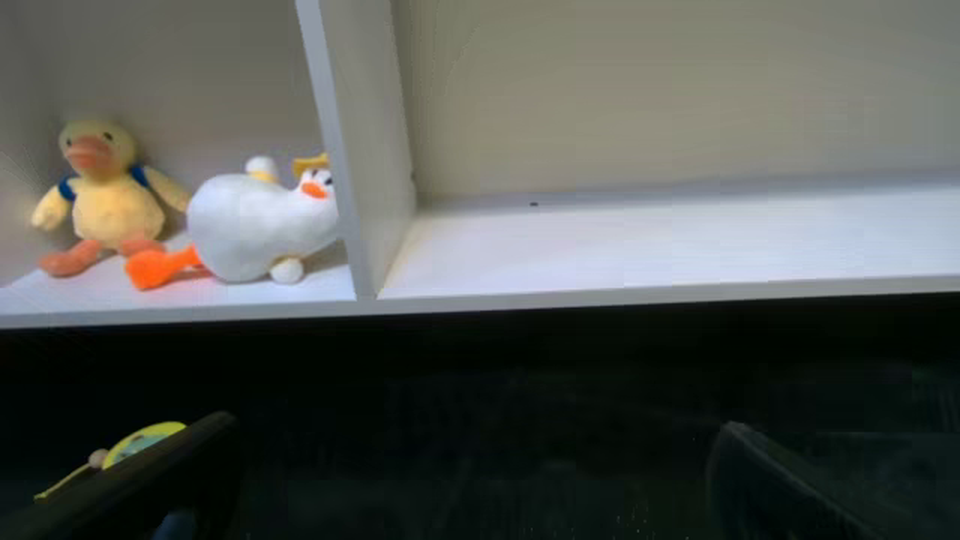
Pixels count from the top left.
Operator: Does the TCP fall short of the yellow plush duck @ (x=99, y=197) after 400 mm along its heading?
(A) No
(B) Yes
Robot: (A) No
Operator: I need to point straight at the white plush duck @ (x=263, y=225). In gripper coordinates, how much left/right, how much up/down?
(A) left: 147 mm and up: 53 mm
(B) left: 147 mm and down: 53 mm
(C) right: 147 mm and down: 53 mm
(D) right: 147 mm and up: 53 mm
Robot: (B) left: 147 mm and down: 53 mm
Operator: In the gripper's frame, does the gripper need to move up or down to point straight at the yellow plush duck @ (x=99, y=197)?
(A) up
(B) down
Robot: (B) down
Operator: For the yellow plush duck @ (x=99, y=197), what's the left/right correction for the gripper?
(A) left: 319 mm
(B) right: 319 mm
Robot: (A) left: 319 mm
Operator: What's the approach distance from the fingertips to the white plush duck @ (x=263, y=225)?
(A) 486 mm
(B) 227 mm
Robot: (B) 227 mm
